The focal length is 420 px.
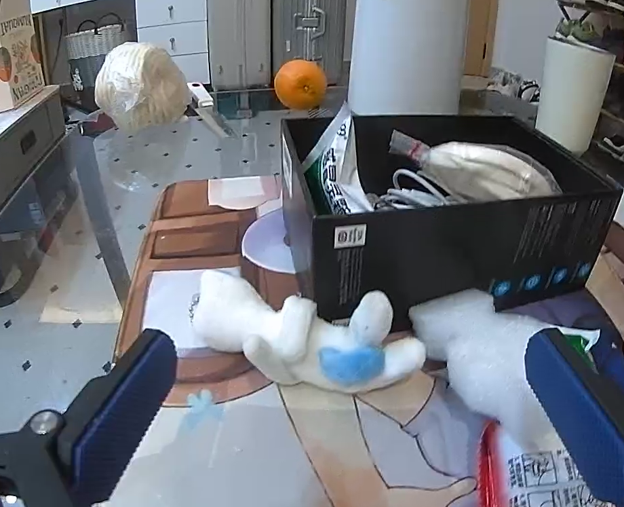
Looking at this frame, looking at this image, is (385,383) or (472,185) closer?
(385,383)

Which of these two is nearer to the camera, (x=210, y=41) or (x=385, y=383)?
(x=385, y=383)

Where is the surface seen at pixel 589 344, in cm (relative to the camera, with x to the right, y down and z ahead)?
(14.9, 5.4, 18.7)

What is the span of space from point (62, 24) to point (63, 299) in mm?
2351

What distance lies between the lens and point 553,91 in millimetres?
374

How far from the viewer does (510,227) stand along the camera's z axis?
181 mm

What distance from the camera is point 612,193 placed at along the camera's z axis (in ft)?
0.602

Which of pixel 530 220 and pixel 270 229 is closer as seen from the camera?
pixel 530 220

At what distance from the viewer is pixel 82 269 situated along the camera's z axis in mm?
251

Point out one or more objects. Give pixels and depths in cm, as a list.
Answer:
- printed desk mat (246, 445): 15.9 cm
- black box (462, 248): 18.3 cm

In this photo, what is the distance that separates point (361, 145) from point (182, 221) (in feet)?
0.451

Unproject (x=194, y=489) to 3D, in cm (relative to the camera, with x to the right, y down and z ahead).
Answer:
(-4.8, 9.3, 14.1)

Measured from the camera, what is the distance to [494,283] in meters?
0.203

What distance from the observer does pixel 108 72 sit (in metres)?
0.405

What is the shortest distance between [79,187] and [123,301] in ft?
0.587

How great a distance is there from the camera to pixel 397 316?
0.660 ft

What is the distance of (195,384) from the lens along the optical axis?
183 mm

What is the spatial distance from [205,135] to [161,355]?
0.369 metres
